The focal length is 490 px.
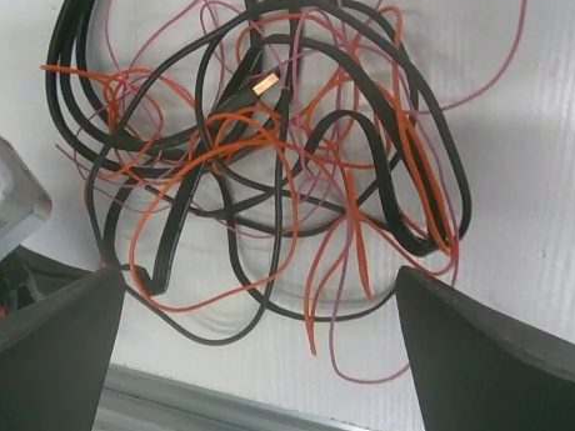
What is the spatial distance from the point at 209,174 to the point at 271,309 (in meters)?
0.08

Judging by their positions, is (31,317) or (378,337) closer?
(31,317)

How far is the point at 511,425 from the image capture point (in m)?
0.08

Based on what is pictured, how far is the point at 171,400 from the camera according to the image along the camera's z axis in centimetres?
31.1

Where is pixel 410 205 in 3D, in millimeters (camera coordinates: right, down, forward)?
(55, -4, 223)

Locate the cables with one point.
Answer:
[271, 145]

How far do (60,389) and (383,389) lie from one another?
18.5 cm

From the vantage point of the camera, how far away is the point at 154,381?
312 mm

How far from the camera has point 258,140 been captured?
230mm

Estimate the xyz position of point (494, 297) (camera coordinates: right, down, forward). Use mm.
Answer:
(91, 37, 219)

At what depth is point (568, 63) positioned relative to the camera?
189 millimetres

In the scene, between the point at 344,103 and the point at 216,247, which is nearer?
the point at 344,103

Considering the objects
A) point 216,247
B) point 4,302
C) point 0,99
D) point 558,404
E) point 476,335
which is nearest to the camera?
point 558,404

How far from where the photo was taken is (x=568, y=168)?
0.20 meters

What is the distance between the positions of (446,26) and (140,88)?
0.14 m

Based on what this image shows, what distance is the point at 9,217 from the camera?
15.1 cm

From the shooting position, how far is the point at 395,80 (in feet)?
0.68

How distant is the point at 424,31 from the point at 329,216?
91 millimetres
